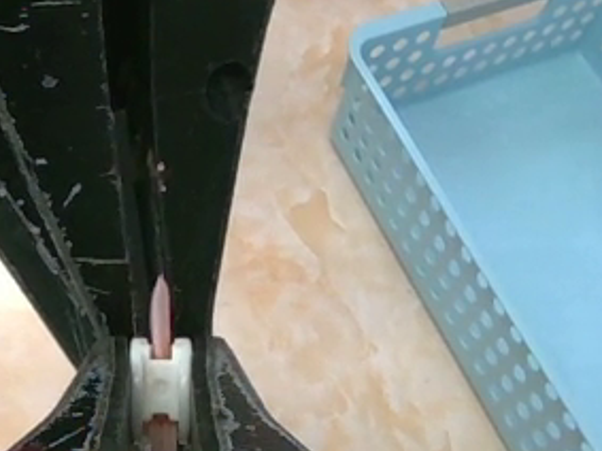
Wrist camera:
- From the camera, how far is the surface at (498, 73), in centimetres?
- 60.1 cm
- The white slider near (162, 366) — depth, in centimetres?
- 14.4 cm
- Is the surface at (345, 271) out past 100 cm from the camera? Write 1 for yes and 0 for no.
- 0
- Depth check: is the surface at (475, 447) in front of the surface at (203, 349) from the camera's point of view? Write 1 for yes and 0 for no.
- 0
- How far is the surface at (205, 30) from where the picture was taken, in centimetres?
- 13.4 cm
